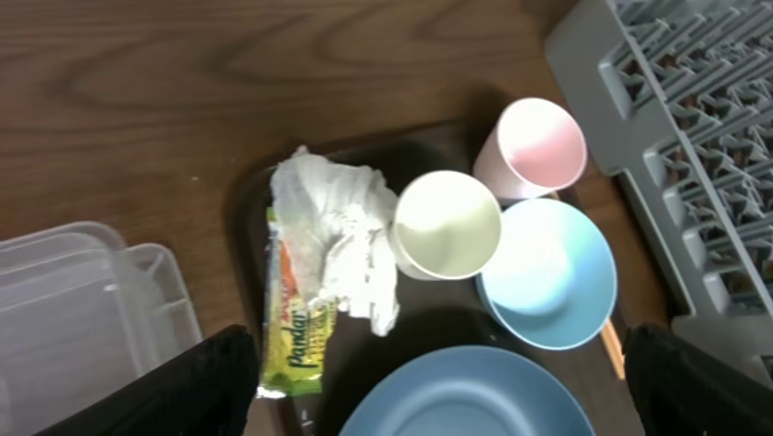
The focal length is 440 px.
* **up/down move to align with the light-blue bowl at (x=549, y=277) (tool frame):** 17.1 cm down
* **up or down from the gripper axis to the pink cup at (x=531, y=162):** down
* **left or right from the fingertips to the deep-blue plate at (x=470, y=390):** right
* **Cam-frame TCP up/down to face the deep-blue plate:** down
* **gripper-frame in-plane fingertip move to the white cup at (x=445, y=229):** 0.6 cm to the right, then 9.1 cm down
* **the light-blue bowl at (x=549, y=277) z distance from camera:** 39.6 cm
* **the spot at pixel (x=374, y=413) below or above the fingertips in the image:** below
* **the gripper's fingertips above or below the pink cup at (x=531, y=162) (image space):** below
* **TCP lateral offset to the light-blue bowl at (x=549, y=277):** 9.9 cm to the right
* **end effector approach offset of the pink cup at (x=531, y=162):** 28.7 cm
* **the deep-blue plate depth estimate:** 34.0 cm
